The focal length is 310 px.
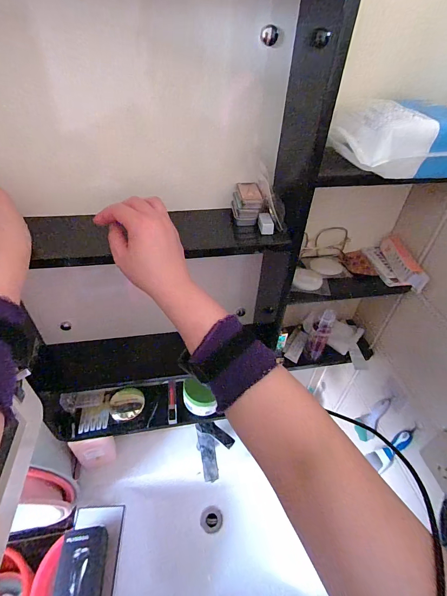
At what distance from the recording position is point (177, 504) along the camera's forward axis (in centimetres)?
91.1

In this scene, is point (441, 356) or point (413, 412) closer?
point (441, 356)

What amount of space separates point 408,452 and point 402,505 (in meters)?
0.35

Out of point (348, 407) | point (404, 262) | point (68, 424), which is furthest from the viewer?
point (348, 407)

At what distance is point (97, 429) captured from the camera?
26.23 inches

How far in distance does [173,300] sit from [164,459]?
2.603ft

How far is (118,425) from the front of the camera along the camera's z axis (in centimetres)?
67.5

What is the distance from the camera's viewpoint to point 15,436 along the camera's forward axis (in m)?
0.47

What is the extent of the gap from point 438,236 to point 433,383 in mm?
234

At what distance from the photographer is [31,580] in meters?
1.14

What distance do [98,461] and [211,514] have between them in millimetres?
381

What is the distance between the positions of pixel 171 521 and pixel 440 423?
0.77m

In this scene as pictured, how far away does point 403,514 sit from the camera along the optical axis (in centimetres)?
25.8

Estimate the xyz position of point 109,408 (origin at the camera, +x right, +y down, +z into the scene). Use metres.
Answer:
(-0.257, 0.247, 0.691)

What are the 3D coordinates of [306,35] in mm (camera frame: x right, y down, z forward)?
(92, -293, 344)

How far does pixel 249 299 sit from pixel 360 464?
37.9cm

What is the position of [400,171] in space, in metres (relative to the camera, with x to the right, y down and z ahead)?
(0.198, -0.142, 0.345)

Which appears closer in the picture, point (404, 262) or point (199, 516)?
point (404, 262)

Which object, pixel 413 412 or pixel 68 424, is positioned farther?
pixel 68 424

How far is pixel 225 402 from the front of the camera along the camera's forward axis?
0.32 m

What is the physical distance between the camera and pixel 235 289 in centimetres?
62.7

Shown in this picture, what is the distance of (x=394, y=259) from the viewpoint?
0.52 m

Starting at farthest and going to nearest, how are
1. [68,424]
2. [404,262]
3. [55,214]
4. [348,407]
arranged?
[348,407] > [68,424] > [404,262] > [55,214]
